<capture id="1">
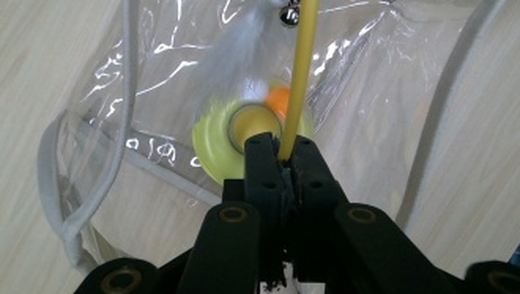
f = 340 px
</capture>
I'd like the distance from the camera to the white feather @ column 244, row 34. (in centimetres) 30.2
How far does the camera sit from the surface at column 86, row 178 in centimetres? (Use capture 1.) 30.7
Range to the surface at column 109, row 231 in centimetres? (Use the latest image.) 31.2
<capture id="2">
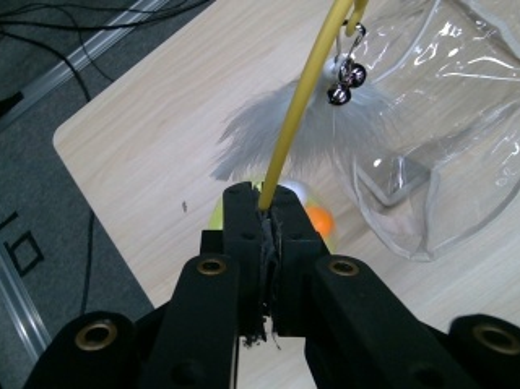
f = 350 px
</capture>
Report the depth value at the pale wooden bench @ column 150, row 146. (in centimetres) 49.1
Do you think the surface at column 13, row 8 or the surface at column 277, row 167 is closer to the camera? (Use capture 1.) surface at column 277, row 167
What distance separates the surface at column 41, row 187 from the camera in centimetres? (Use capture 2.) 118.8
